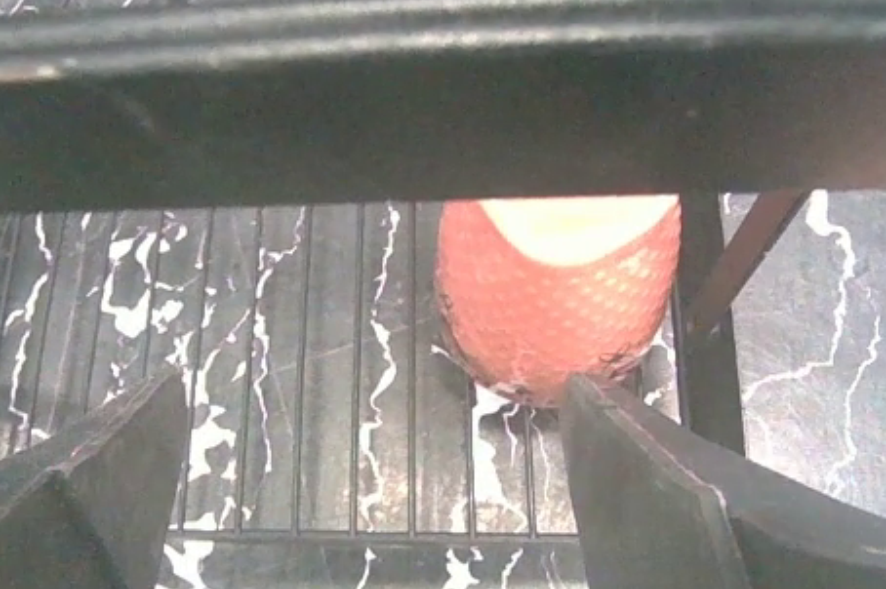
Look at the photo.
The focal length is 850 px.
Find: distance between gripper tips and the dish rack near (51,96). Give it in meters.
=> about 0.105 m
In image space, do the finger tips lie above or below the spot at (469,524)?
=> above
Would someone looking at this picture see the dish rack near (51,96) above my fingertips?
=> yes
